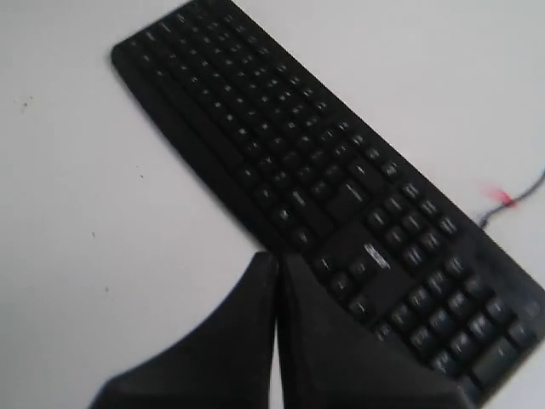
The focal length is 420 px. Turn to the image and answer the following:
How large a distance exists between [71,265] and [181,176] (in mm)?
117

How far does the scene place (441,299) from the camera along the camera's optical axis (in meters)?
0.310

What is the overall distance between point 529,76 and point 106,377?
0.475 m

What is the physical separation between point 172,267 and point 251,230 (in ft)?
0.235

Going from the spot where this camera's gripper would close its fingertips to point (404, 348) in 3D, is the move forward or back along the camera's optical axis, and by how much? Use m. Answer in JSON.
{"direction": "forward", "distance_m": 0.176}

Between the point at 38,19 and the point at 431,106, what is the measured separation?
441 millimetres

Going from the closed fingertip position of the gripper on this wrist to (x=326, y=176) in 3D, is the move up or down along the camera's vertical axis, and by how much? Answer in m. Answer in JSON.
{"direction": "up", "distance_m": 0.042}

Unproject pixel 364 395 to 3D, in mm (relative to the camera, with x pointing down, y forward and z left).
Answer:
(25, 51, -11)

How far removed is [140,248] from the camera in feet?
1.166

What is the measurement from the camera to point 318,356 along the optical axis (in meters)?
0.065

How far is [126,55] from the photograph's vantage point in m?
0.432

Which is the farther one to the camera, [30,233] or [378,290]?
[30,233]

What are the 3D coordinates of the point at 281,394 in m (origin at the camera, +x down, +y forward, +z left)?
(0.148, 0.303, -0.007)

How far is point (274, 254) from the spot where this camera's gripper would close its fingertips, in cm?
21.7

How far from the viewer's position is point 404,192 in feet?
1.143

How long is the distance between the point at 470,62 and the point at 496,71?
2.7 cm

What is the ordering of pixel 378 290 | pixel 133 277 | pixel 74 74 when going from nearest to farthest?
pixel 378 290 → pixel 133 277 → pixel 74 74

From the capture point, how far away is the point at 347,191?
0.351 meters

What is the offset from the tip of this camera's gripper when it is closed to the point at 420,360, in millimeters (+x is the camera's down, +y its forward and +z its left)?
(86, 173, -101)

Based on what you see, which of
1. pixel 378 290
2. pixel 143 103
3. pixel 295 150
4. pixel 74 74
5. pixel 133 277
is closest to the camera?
pixel 378 290

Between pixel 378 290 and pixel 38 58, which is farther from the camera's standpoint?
pixel 38 58

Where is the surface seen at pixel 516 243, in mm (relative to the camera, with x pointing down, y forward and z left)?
(47, 353, -204)

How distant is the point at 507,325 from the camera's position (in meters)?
0.302

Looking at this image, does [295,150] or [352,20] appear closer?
[295,150]

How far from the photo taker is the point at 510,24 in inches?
18.29

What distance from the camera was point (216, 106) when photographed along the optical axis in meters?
0.394

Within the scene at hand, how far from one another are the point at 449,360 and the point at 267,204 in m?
0.174
